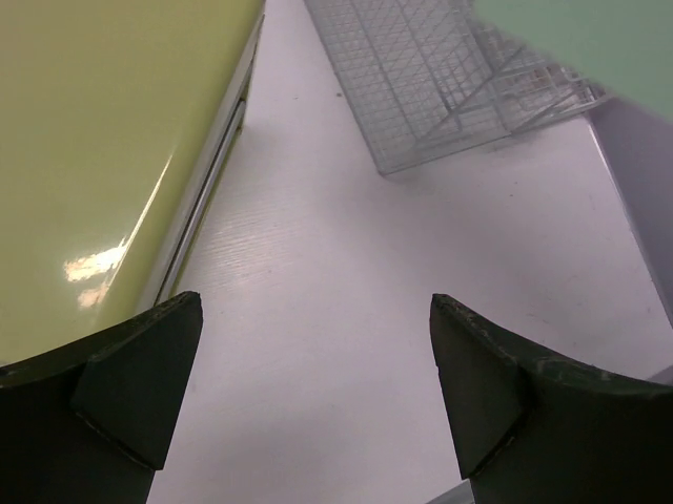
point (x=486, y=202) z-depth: 545 mm.
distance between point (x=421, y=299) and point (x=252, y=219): 216 mm.
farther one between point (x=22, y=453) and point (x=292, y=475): Point (x=292, y=475).
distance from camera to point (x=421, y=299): 489 mm.
